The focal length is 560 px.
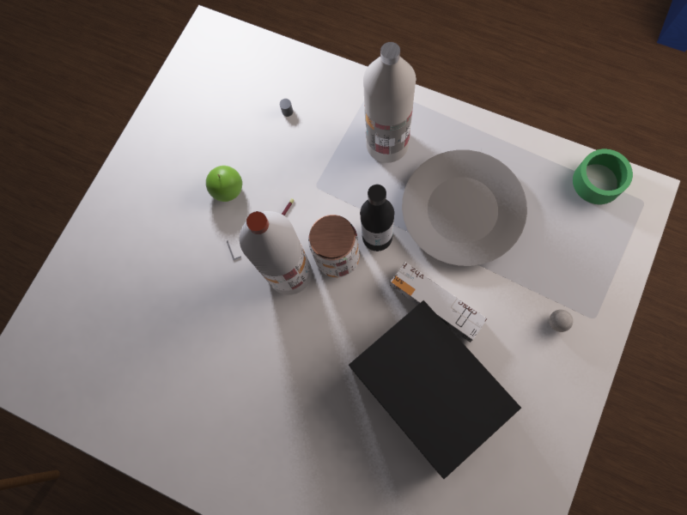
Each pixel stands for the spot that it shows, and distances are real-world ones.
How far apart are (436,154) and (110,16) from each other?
70.93 inches

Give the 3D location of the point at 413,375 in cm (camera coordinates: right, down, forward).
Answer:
(11.8, 19.9, 95.2)

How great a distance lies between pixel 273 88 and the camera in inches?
47.94

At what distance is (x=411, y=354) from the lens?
37.85 inches

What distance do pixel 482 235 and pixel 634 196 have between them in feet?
1.015

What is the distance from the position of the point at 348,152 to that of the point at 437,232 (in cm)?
25.0

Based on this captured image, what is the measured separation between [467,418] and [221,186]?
620mm

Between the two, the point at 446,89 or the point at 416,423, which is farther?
the point at 446,89

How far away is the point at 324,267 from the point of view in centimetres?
103.4

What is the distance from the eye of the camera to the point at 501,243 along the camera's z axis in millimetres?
1079

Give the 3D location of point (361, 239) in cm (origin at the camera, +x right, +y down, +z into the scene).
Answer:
(3.5, -3.6, 111.6)

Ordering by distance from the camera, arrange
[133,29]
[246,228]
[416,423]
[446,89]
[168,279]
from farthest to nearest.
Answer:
[133,29], [446,89], [168,279], [416,423], [246,228]

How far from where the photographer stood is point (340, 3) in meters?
2.245

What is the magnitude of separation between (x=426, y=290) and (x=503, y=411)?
0.822ft

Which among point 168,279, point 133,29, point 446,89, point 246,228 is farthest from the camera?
point 133,29

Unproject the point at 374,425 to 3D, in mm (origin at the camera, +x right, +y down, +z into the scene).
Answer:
(57, 304, 1021)

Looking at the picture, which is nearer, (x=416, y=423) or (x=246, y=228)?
(x=246, y=228)

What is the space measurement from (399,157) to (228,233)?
379 millimetres

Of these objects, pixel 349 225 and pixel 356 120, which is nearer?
pixel 349 225

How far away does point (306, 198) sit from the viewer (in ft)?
3.759

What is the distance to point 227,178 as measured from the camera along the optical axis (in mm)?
1098

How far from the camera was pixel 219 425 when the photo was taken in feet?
3.405

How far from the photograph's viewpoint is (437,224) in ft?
3.641
